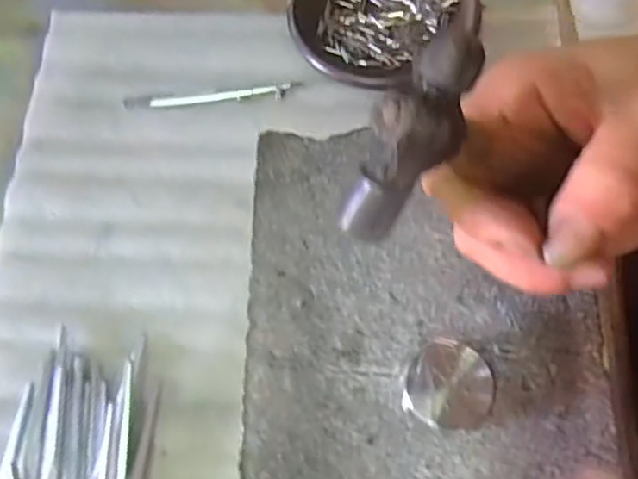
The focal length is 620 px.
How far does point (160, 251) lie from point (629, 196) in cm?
24.4

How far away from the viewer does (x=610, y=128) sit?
0.18 metres

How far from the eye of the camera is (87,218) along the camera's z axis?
13.94 inches

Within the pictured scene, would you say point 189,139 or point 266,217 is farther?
point 189,139

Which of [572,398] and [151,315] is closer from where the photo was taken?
[572,398]

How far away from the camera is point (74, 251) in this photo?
0.35 meters

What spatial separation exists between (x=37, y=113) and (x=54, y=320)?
135 mm

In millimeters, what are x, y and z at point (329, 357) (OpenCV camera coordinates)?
(5, 50, 262)

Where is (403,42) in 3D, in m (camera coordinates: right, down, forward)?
(0.051, -0.121, 0.382)

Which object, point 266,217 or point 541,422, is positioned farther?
point 266,217

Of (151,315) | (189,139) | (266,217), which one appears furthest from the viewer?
(189,139)

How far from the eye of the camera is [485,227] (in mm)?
193

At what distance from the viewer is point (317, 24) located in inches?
15.35

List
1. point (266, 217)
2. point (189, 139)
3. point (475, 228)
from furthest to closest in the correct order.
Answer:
point (189, 139), point (266, 217), point (475, 228)

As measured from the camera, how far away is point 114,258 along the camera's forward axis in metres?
0.34

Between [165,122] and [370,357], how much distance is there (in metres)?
0.20

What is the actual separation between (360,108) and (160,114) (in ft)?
0.40

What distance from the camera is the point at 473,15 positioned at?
375 millimetres

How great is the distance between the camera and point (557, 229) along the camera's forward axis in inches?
7.39

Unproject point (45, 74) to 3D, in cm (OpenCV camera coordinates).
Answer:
(-17.1, -10.3, 39.0)

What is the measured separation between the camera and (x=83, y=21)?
40.6cm

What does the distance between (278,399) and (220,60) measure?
0.746 ft

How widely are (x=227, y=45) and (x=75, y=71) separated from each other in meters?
0.10
